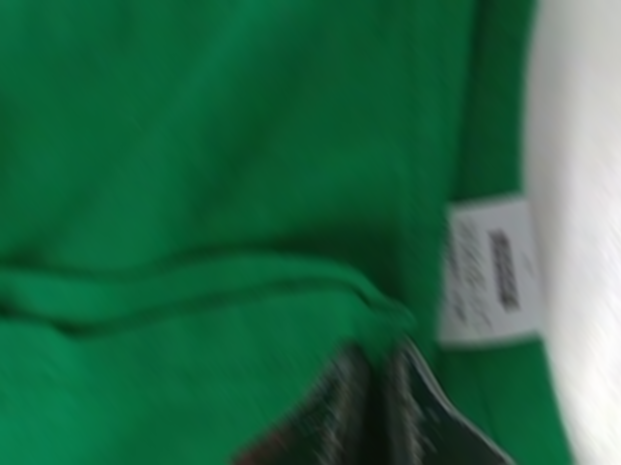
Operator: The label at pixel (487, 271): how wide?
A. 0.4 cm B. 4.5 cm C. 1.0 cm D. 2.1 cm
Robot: D
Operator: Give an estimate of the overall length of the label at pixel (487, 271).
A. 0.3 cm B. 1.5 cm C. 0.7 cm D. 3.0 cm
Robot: D
